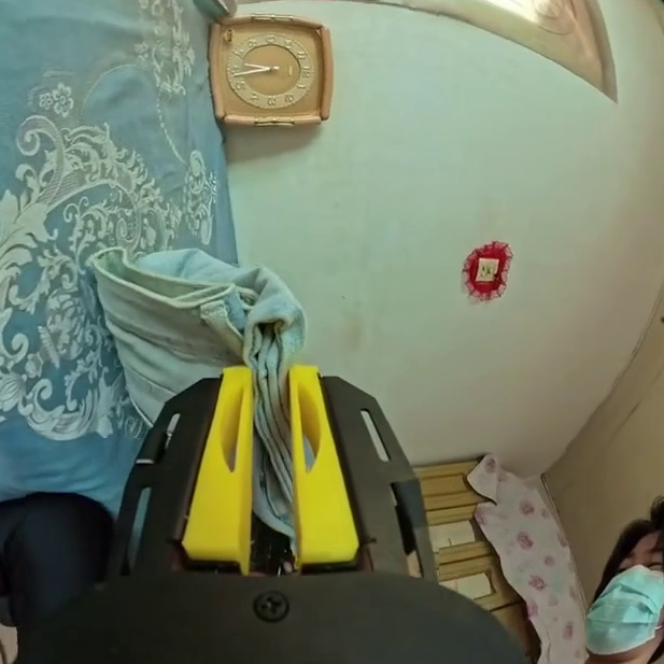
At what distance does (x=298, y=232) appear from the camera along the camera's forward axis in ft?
5.143

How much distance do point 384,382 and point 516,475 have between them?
2386 mm

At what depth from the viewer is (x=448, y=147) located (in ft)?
4.635

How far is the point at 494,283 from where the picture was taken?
1844 millimetres

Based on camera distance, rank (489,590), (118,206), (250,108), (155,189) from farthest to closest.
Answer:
(489,590) > (250,108) > (155,189) > (118,206)

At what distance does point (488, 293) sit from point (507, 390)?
3.237 ft

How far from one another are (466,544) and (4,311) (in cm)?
324.6

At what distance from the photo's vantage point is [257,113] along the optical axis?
3.732ft

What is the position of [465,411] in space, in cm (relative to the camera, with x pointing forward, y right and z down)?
(246.1, 117.2, 64.0)

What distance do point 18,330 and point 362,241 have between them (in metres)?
1.579

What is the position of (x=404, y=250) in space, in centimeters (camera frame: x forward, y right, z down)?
(168.5, 41.1, -45.9)

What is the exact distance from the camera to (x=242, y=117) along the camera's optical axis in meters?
1.111

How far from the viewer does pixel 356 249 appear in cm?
165.4

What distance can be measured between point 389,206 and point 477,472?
2.678 meters

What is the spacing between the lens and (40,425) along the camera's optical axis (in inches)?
9.54

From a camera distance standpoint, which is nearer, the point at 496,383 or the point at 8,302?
the point at 8,302

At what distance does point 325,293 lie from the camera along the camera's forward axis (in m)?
1.768

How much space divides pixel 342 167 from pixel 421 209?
469mm

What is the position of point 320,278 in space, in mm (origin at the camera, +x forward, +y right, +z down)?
(1714, -61, -304)

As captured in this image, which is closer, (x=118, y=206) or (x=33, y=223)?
(x=33, y=223)

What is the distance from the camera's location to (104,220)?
401mm

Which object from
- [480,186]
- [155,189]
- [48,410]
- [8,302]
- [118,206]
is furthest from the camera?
[480,186]
